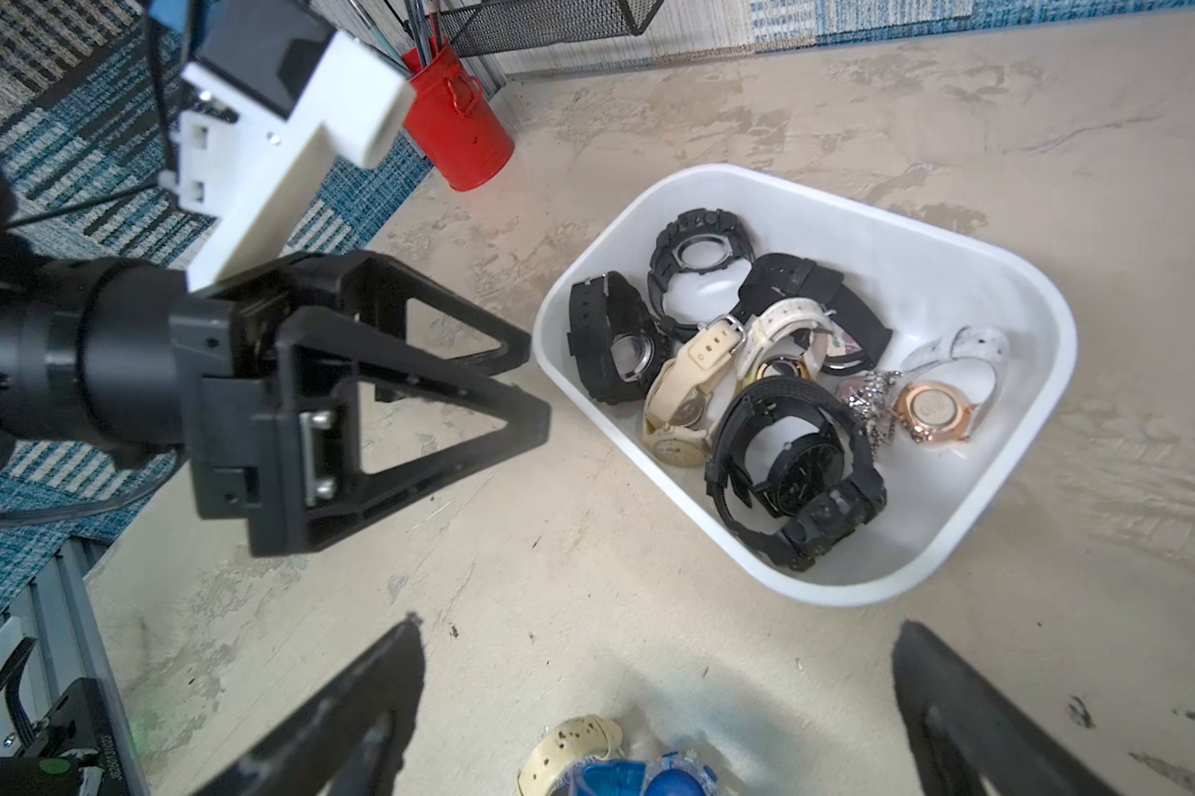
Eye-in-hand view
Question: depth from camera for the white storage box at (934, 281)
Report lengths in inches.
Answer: About 9.2in

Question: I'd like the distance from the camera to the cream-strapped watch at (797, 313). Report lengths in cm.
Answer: About 23.6cm

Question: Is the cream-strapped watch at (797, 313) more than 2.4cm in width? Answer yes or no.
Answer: Yes

